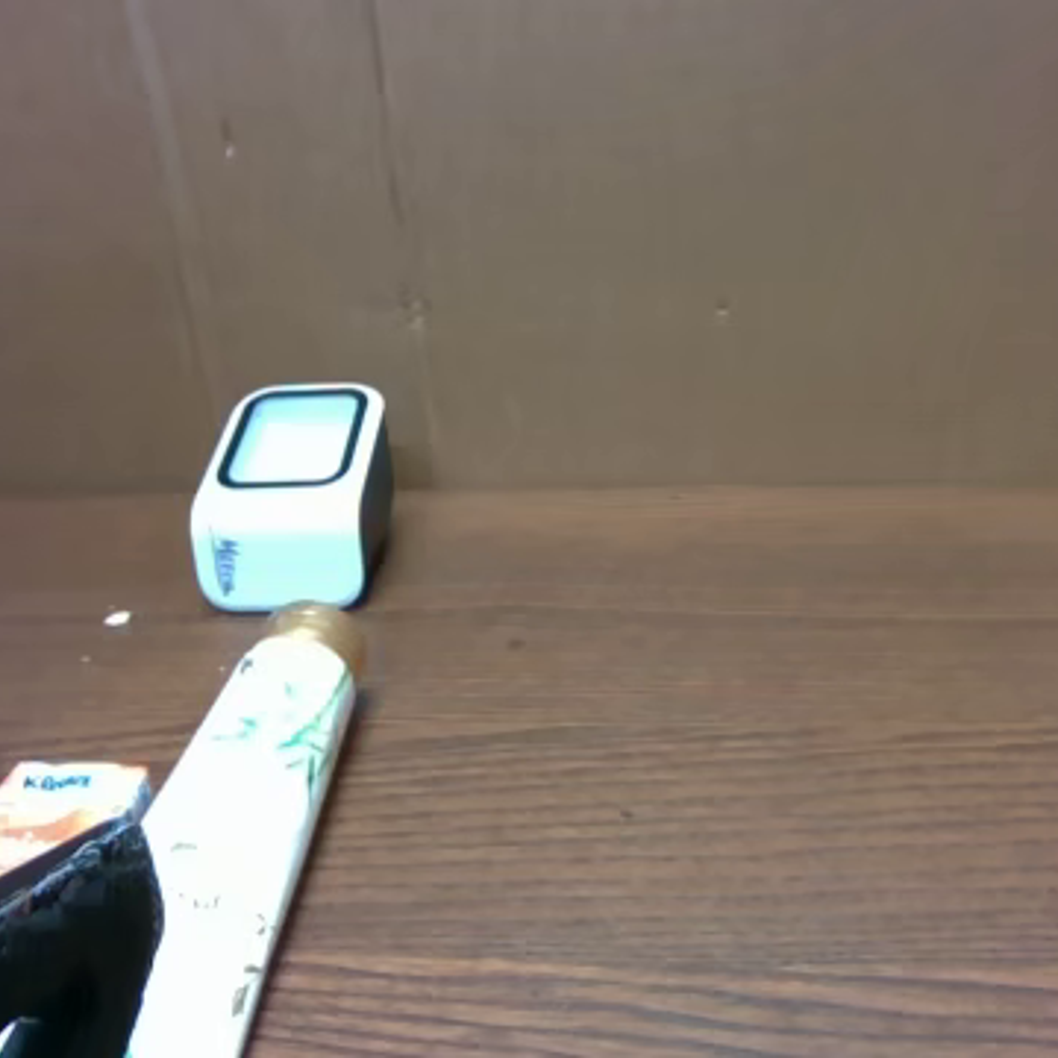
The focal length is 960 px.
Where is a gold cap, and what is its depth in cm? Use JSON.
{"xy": [315, 621], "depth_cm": 42.1}
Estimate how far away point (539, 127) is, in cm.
55.5
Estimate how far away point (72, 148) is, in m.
0.583
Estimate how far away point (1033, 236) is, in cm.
55.7
